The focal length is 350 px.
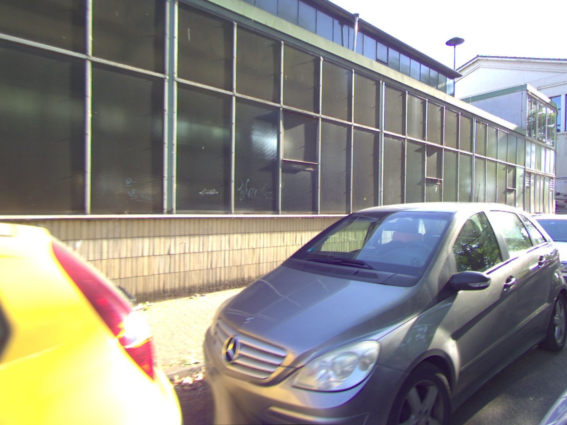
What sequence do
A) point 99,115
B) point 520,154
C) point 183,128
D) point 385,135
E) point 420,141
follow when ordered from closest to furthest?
1. point 99,115
2. point 183,128
3. point 385,135
4. point 420,141
5. point 520,154

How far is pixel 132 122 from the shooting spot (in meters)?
4.84

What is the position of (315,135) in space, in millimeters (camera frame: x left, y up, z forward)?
(-651, 1480, 6964)

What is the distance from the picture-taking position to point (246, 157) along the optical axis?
5932 millimetres

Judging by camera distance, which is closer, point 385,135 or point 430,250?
point 430,250

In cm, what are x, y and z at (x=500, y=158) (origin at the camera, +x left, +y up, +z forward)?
(-799, 192, 1257)

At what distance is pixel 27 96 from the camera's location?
13.6 ft

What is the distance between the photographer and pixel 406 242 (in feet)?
12.8

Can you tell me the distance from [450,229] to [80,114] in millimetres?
4394

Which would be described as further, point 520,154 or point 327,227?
point 520,154

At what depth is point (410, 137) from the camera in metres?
8.96

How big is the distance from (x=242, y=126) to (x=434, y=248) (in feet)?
11.7

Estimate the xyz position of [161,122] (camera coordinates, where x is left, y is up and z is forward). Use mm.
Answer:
(1721, 1237, 5055)

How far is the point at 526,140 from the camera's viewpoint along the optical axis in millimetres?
14264

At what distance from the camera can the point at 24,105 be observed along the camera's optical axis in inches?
163

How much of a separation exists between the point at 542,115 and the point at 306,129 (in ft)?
58.6

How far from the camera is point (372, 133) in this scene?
7.98 metres

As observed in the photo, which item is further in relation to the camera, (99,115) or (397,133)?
(397,133)

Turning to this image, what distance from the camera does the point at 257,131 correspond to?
6.09 meters

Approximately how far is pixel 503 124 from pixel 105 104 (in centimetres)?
1327

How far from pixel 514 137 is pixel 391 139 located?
939 centimetres

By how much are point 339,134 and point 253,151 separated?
225 cm

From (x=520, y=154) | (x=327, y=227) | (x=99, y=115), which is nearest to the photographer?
(x=327, y=227)
